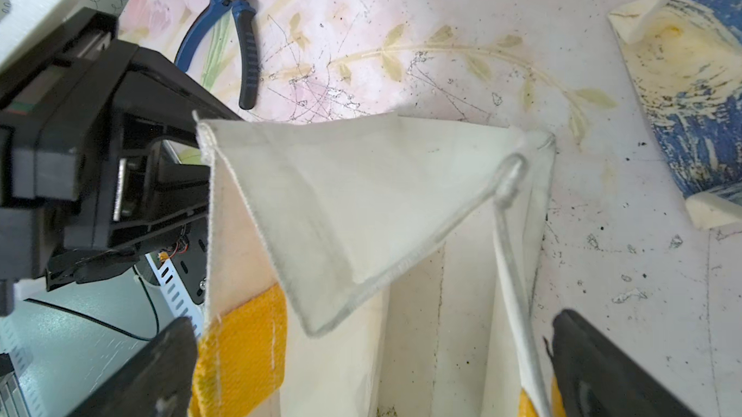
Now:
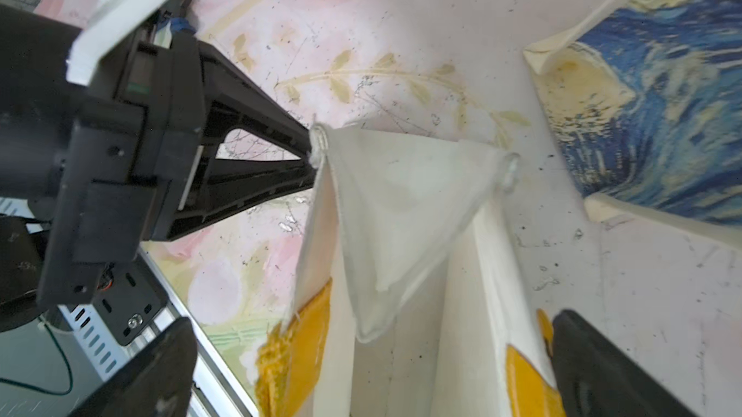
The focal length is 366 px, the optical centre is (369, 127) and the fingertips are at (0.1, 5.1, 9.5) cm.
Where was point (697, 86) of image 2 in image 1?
out of view
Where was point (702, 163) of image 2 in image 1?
out of view
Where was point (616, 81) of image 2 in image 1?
[737, 47]
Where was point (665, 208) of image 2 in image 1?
out of view
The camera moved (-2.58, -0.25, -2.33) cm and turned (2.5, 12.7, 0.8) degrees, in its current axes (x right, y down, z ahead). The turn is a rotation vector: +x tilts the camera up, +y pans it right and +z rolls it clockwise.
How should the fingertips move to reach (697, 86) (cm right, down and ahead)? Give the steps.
In image 1: out of view, so can't triangulate
Depth by eye ≈ 20.4 cm
Right of the camera ≈ 18.3 cm
Down from the camera ≈ -2.1 cm
Offset = (right, down, depth) - fingertips = (18.3, -2.1, 20.4) - (0.1, 5.1, 9.5) = (18.2, -7.2, 10.9) cm
Between the fingers? no
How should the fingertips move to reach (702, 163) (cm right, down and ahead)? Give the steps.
In image 1: out of view, so can't triangulate
Depth by eye ≈ 20.7 cm
Right of the camera ≈ 18.9 cm
Down from the camera ≈ 1.9 cm
Offset = (right, down, depth) - fingertips = (18.9, 1.9, 20.7) - (0.1, 5.1, 9.5) = (18.8, -3.2, 11.2) cm
Between the fingers? no
